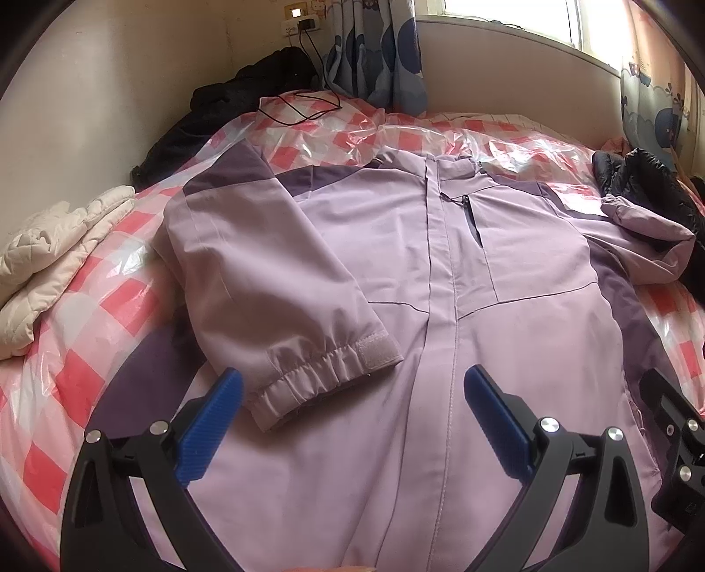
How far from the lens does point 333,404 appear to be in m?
0.183

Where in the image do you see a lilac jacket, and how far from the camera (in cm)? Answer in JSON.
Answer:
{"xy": [498, 335], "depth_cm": 19.8}

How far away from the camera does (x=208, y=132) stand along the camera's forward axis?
47.9 cm

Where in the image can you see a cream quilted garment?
(49,260)

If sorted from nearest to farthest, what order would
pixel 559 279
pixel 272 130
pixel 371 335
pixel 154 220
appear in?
pixel 371 335, pixel 559 279, pixel 154 220, pixel 272 130

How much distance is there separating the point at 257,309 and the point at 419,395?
0.131 m

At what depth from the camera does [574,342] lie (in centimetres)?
15.8

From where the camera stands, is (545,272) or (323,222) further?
(323,222)

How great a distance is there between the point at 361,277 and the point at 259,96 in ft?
2.059

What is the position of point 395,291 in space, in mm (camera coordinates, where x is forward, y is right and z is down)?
(263, 41, -4)

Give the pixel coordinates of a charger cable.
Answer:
(299, 111)

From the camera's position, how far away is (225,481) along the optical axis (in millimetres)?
145

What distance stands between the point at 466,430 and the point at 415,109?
2.945ft

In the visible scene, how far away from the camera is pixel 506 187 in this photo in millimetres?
396

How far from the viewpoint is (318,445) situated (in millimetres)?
163

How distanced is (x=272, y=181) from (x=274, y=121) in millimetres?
424

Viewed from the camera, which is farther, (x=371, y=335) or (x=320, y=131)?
(x=320, y=131)

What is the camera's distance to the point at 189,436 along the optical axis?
63 millimetres

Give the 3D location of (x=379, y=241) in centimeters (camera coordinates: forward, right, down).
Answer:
(33.3, 3.3, -6.7)

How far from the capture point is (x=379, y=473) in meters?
0.145
